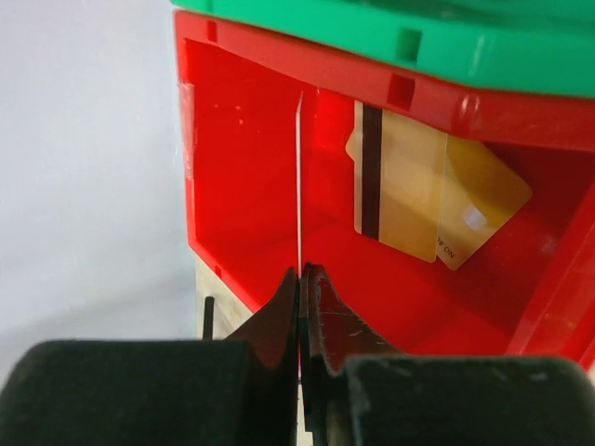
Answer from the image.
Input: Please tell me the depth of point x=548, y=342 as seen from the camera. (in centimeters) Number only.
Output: 11.9
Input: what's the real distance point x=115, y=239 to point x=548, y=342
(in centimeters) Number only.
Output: 40.0
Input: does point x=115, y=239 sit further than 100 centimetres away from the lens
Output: Nope.
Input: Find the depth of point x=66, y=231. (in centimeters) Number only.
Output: 38.1
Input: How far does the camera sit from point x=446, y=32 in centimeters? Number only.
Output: 7.7
